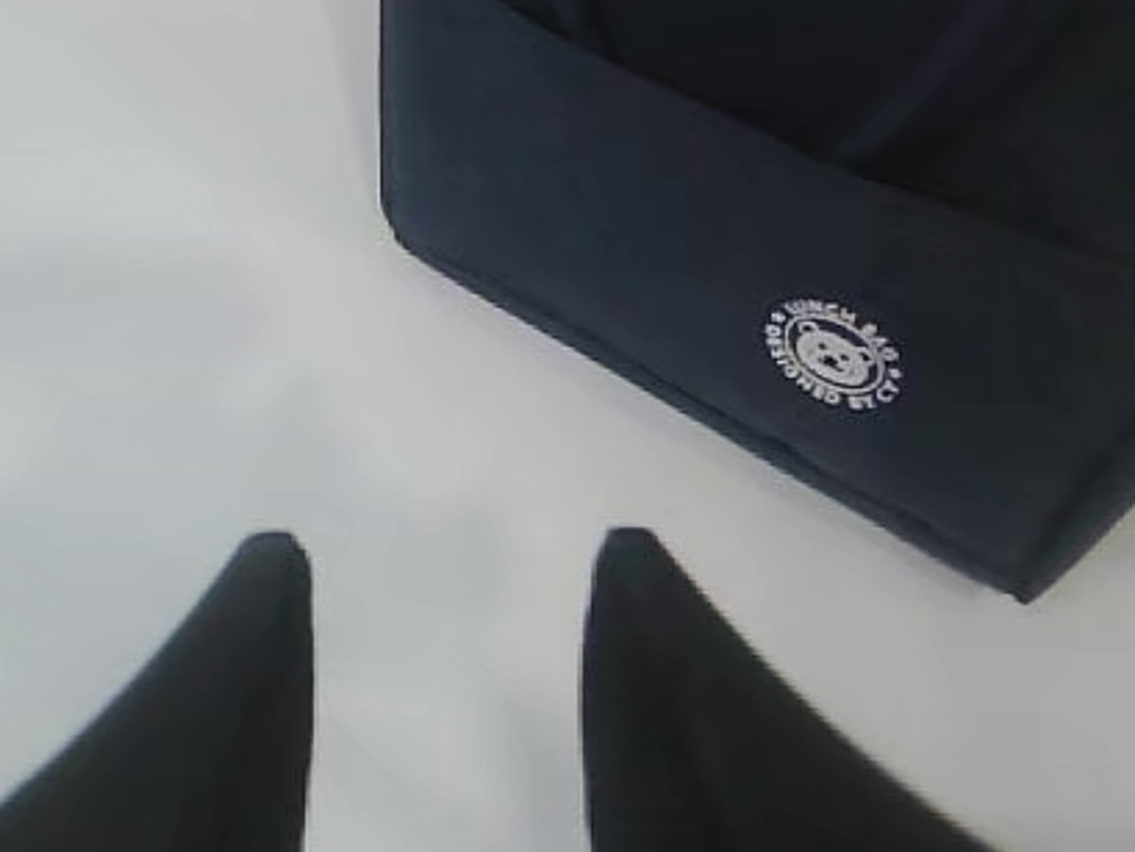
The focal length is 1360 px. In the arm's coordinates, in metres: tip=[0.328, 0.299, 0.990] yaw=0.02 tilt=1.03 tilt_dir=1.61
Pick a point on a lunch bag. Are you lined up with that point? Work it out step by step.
Lunch bag: at (839, 92)
Spot straight below the gripper: below the image
Error right in the image ≈ 0.080 m
Error up in the image ≈ 0.152 m
Image right, in the arm's axes = (cos(yaw), sin(yaw)) = (cos(0.02), sin(0.02)) = (1.000, 0.020)
Image up, in the arm's axes = (-sin(yaw), cos(yaw)) = (-0.020, 1.000)
Move = error right * image right + error up * image up = 0.080 * (1.000, 0.020) + 0.152 * (-0.020, 1.000) = (0.077, 0.154) m
Target = tip + move = (0.328, 0.299) + (0.077, 0.154) = (0.405, 0.453) m
Distance to move = sqrt(0.077^2 + 0.154^2) = 0.172 m
Lined up (within 0.02 m)? 0.172 >= 0.02, so no
